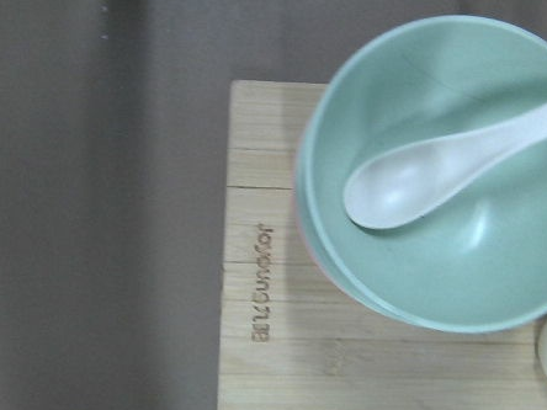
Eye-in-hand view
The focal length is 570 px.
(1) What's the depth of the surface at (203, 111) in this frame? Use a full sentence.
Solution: The distance between the lens and the surface at (203, 111) is 34.8 centimetres.
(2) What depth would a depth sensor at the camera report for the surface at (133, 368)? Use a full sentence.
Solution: The range from the camera to the surface at (133, 368) is 34.3 centimetres.
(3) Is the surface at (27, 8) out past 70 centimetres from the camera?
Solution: no
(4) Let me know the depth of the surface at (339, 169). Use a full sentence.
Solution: Measured from the camera, the surface at (339, 169) is 27.2 centimetres away.
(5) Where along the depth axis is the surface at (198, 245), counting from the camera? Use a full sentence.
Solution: The surface at (198, 245) is at a depth of 34.7 centimetres.
